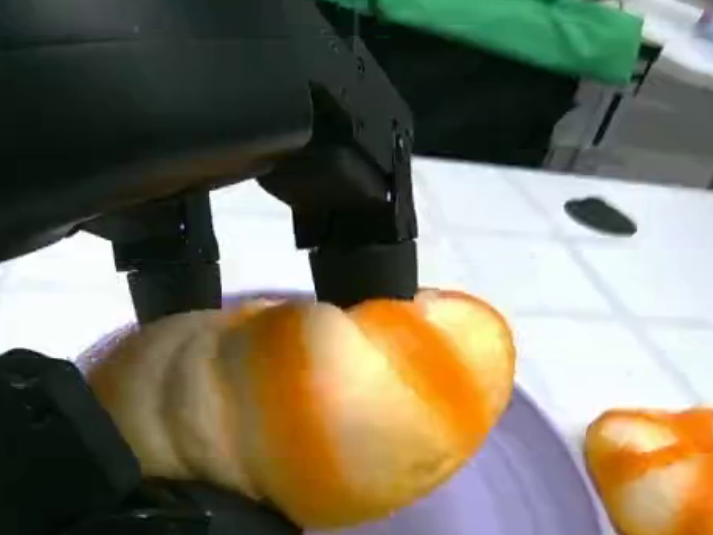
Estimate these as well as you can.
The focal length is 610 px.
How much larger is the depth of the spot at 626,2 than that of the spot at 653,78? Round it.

33cm

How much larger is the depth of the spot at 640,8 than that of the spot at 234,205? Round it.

78cm

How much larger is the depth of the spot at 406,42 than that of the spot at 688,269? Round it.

23cm

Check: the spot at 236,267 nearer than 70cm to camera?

Yep

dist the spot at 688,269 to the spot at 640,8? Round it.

91cm

